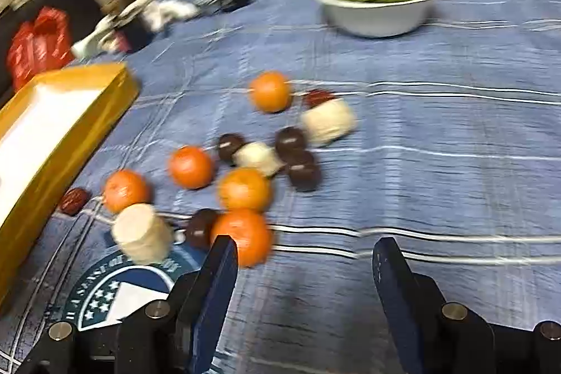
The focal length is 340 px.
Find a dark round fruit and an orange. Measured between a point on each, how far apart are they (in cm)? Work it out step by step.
Dark round fruit: at (198, 234), depth ≈ 20.3 cm
Orange: at (247, 227), depth ≈ 19.3 cm
Difference across the image ≈ 3.5 cm
Depth difference = 20.3 - 19.3 = 1.0 cm
Straight-line distance = sqrt(difference across the image^2 + depth difference^2) = sqrt(3.5^2 + 1.0^2) = 3.6 cm
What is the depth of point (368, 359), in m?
0.149
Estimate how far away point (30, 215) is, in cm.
22.9
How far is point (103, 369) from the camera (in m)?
0.059
